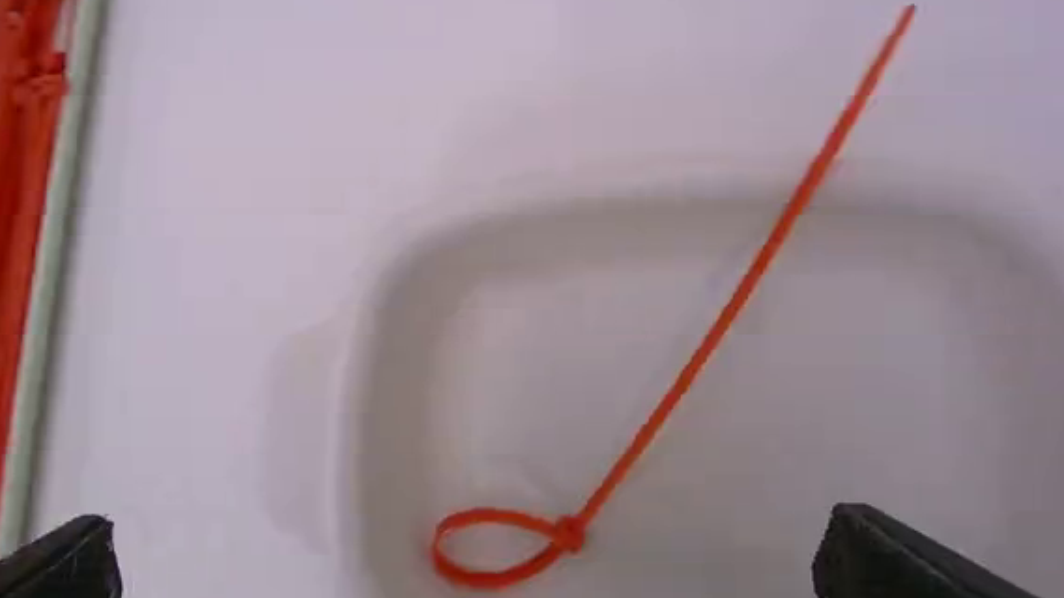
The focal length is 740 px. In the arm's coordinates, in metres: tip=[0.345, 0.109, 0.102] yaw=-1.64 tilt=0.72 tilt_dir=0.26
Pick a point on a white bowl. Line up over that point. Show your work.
White bowl: pixel (374, 389)
Going straight down, the gripper lands at: (598, 491)
Error right in the image ≈ -0.059 m
Error up in the image ≈ 0.031 m
Image right, in the arm's axes = (cos(yaw), sin(yaw)) = (cos(-1.64), sin(-1.64)) = (-0.069, -0.998)
Image up, in the arm's axes = (-sin(yaw), cos(yaw)) = (0.998, -0.069)
Move = error right · image right + error up · image up = -0.059 · (-0.069, -0.998) + 0.031 · (0.998, -0.069) = (0.035, 0.057) m
New position = tip + move = (0.345, 0.109) + (0.035, 0.057) = (0.380, 0.166) m
Distance to move = √(0.035² + 0.057²) = 0.067 m
Lined up to begin with (within 0.02 m)? 0.067 ≥ 0.02, so no
